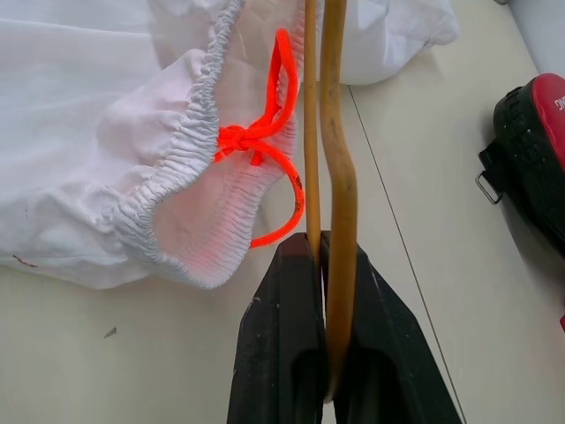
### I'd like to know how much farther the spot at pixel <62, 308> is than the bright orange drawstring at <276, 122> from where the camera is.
3.9 centimetres.

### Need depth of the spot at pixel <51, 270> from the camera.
15.1 centimetres.

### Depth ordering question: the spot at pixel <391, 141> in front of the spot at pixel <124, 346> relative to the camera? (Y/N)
N.

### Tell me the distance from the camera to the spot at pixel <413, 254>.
29.6 centimetres.

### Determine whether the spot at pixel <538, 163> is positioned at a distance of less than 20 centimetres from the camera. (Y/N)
N.

